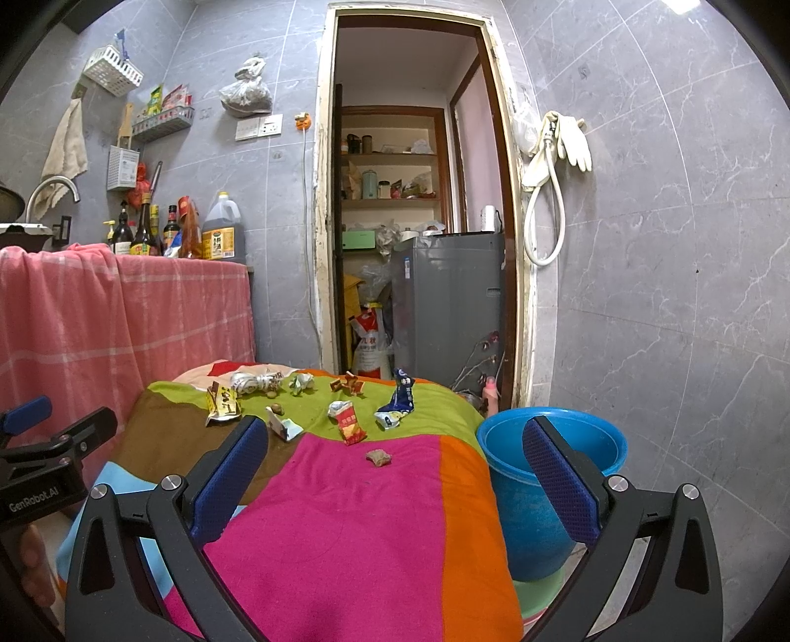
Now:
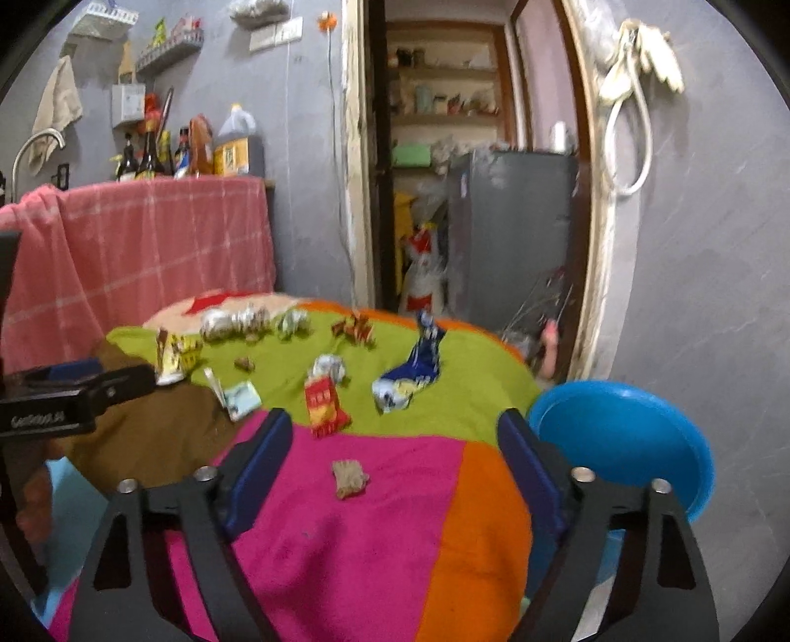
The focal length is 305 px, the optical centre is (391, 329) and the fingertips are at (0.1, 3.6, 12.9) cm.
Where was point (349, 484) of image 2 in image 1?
[382, 459]
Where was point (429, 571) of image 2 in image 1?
[440, 492]
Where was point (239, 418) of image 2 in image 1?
[292, 439]
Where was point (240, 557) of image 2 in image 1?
[333, 499]
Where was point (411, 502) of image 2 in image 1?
[418, 464]
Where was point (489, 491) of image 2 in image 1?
[460, 456]
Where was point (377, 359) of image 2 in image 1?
[368, 403]
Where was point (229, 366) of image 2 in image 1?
[264, 411]
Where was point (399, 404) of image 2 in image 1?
[394, 423]
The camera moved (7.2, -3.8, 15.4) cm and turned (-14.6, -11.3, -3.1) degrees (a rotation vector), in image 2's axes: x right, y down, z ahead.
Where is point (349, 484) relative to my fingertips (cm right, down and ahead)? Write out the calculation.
In image 1: (382, 459)
Lens distortion: noticeable, but triangulation still works here
Corrected for the turn = (382, 459) rotated by (14.6, 11.3, 3.1) degrees = (437, 376)
Disparity in y = 376 - 484 = -108 px
Pixels from centre = 376 - 329 = 47 px
Depth = (focal length * move down - pixels from centre * move ahead) / disparity = (305 * (-3.8) - 47 * 15.4) / (-108) = (-1159 - 723.8) / (-108) = -1882.8 / (-108) = 17.4 cm
Right of the camera ~ -2.7 cm
Down from the camera ~ 9.9 cm
From the fingertips = (right, down, depth) - fingertips = (-2.7, 9.9, 17.4) - (0.1, 3.6, 12.9) = (-2.8, 6.3, 4.5) cm
Would closing now pinch that exact spot? no
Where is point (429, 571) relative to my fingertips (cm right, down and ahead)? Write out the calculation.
In image 1: (440, 492)
Lens distortion: too large to triangulate
Estimated depth ~ 12.3 cm
Right of the camera ~ 2.0 cm
Down from the camera ~ 12.9 cm
From the fingertips = (right, down, depth) - fingertips = (2.0, 12.9, 12.3) - (0.1, 3.6, 12.9) = (1.9, 9.3, -0.6) cm
Would closing now pinch that exact spot? no
